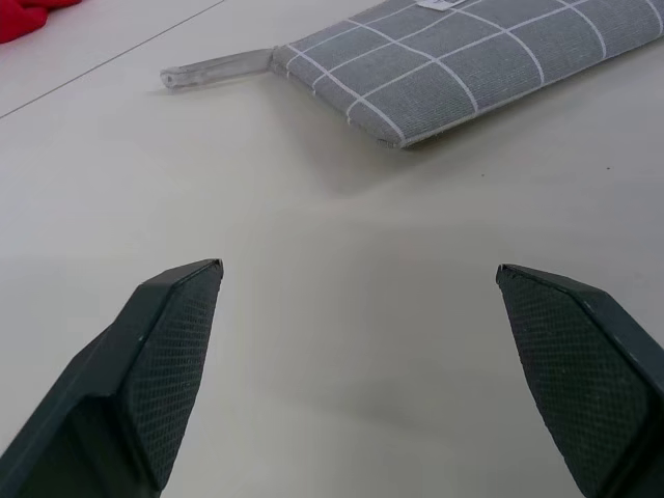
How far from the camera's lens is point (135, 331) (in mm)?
63

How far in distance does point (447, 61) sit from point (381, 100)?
4.0 cm

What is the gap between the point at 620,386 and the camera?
0.199 feet

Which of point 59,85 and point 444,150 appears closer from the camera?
point 444,150

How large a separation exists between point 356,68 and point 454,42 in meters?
0.05

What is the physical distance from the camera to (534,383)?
0.09m

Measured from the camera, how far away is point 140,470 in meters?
0.06

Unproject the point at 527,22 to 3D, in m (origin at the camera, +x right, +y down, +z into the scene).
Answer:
(0.099, -0.116, 0.201)

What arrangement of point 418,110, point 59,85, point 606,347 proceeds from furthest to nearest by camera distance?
point 59,85 → point 418,110 → point 606,347

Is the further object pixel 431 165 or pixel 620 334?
pixel 431 165

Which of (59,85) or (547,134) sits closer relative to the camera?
(547,134)

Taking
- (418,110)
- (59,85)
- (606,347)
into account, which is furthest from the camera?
(59,85)

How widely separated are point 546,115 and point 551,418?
17.2 cm

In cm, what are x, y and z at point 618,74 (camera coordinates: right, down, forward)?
(15.1, -9.4, 21.0)

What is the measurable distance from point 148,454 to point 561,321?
0.246 feet

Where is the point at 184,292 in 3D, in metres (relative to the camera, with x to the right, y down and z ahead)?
(-0.027, 0.007, 0.075)

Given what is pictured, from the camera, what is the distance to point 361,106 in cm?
19.0

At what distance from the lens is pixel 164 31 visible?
0.38 m

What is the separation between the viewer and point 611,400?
0.06 m

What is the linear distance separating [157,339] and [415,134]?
5.80 inches

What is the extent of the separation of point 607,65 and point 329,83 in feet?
0.49

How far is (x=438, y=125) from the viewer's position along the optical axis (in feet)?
0.60

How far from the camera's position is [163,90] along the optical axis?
300 millimetres
